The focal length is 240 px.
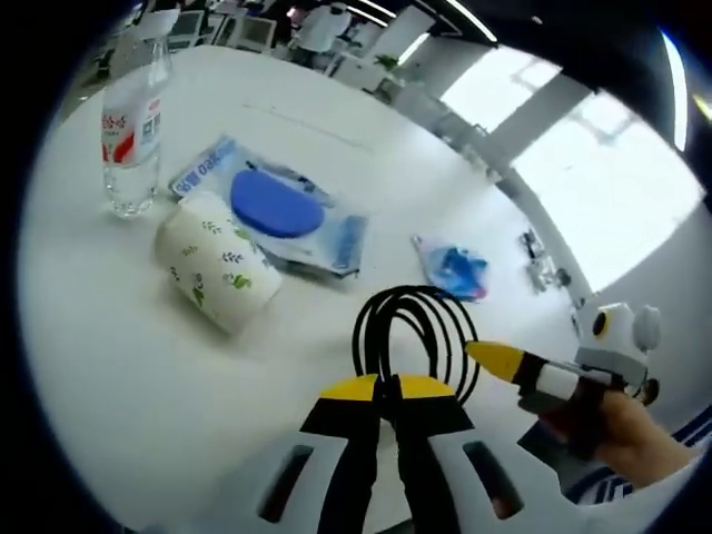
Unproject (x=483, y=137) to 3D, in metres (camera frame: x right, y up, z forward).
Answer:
(1.074, 1.427, 1.984)

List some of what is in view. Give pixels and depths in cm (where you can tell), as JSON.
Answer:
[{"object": "coiled black cable", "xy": [414, 334]}, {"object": "paper cup", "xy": [216, 263], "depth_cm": 11.0}]

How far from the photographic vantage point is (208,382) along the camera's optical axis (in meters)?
0.117

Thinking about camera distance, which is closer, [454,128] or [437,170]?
[437,170]

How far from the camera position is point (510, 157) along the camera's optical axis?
2311 millimetres

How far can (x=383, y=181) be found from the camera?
399mm

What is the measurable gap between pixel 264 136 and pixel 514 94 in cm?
370.0

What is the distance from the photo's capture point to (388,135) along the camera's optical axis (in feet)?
1.911

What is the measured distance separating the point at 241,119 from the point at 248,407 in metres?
0.395

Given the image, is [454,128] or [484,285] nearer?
[484,285]

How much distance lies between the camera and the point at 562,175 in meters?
1.767

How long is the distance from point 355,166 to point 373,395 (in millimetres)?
372

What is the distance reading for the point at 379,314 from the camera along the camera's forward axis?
15.0 cm

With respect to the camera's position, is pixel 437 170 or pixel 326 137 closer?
pixel 326 137

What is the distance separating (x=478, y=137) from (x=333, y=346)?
2553 millimetres

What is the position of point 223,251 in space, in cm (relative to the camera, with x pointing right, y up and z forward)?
(-9.0, 1.3, 11.3)

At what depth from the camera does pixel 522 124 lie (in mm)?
2143

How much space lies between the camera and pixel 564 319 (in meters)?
0.818
